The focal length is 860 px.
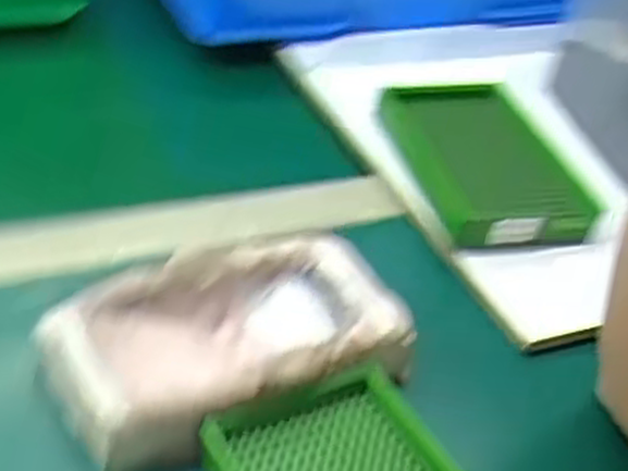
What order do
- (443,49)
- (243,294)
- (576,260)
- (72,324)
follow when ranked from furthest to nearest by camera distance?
(443,49) > (576,260) > (243,294) > (72,324)

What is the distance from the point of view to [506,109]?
0.622 metres

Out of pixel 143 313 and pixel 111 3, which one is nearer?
pixel 143 313

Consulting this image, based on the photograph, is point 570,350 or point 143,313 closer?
point 143,313

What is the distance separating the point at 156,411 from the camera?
13.95 inches

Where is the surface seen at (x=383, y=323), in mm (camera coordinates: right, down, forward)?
(32, 43, 422)

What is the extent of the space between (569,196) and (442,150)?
0.324 ft

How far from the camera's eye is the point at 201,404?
36.3 cm

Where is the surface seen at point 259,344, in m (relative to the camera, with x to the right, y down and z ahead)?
(-0.026, 0.052, 0.412)

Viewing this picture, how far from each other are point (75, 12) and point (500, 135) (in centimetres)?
32.1

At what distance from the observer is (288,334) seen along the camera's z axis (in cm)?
41.8

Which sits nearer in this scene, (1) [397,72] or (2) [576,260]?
(2) [576,260]

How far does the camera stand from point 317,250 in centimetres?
45.5

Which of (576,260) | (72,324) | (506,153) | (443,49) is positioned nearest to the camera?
(72,324)

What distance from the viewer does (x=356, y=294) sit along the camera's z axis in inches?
17.20

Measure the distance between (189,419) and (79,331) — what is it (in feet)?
0.211

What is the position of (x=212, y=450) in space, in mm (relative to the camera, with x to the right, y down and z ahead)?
(-43, 92, 363)

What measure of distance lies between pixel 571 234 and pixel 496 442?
0.504ft

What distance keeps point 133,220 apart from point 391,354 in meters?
0.170

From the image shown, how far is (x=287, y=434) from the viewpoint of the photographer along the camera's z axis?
1.253 feet

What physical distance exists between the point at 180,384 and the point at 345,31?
0.391 m

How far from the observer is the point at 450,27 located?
2.363 feet

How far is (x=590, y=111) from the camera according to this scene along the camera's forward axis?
0.649 metres
